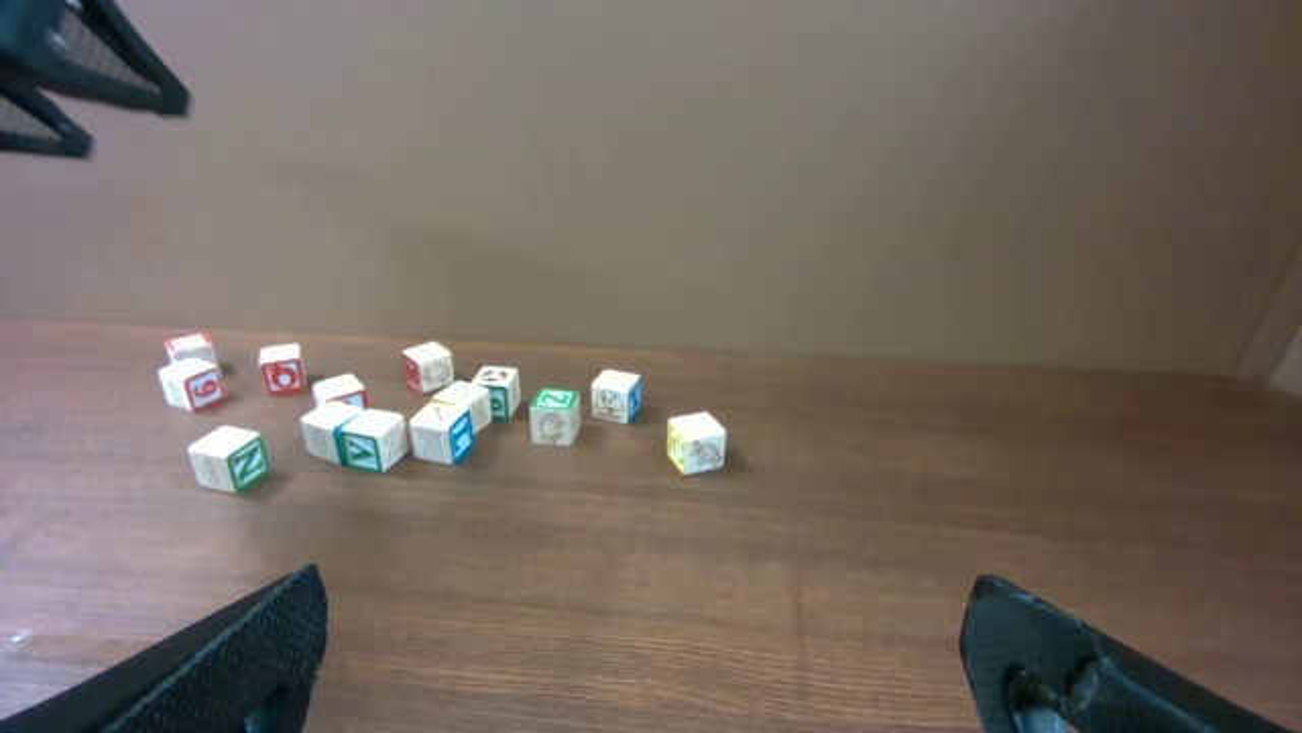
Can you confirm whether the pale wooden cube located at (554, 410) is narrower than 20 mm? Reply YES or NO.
NO
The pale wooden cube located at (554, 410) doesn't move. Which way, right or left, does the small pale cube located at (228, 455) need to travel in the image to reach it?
Right
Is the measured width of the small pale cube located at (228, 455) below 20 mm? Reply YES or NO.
NO
